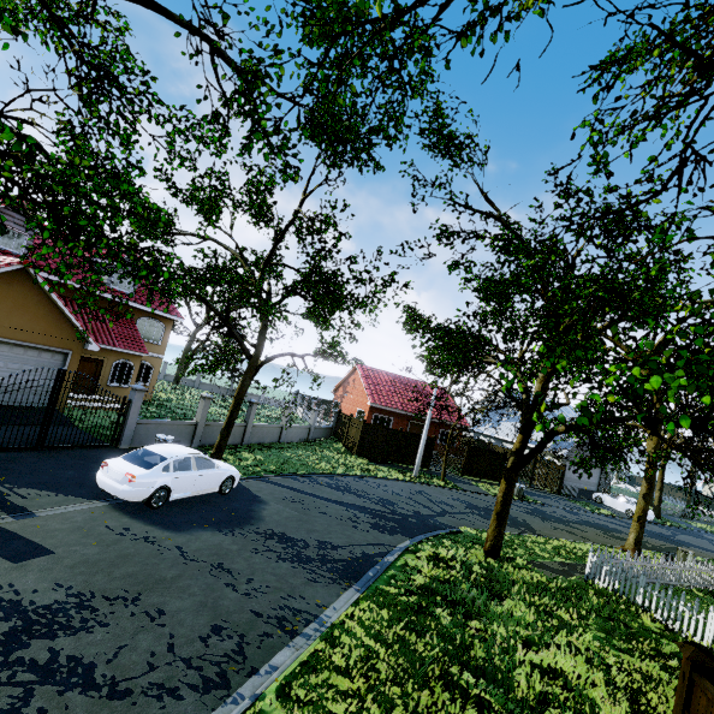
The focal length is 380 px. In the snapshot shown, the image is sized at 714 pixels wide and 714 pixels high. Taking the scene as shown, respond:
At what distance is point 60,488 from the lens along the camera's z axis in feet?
33.6

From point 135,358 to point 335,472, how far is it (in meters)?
14.3

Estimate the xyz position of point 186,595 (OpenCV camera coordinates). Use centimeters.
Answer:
(-322, 453, 714)

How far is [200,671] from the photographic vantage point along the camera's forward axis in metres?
5.50

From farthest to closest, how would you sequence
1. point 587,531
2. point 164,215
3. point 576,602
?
point 587,531 > point 576,602 > point 164,215

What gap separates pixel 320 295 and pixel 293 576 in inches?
485

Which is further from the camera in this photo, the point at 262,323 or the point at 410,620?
the point at 262,323

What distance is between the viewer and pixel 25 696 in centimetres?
450

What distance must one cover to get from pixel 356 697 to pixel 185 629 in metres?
2.97

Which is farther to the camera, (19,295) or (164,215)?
(19,295)

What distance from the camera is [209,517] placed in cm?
1090

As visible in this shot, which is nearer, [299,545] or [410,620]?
[410,620]

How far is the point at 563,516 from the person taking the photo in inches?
967

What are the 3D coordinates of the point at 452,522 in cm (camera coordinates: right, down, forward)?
(419, 731, 1673)

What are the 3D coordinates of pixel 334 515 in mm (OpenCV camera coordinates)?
(-811, 5760, 13772)

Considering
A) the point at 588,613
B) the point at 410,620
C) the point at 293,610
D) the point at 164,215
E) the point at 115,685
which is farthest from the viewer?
the point at 588,613

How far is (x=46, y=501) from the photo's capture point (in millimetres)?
9399

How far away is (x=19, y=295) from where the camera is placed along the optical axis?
583 inches

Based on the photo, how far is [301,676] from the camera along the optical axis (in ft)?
19.3

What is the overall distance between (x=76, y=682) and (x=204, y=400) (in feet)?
46.8

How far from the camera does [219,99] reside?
27.3 feet

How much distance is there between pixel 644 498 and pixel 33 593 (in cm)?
2355

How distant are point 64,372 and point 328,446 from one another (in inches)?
702
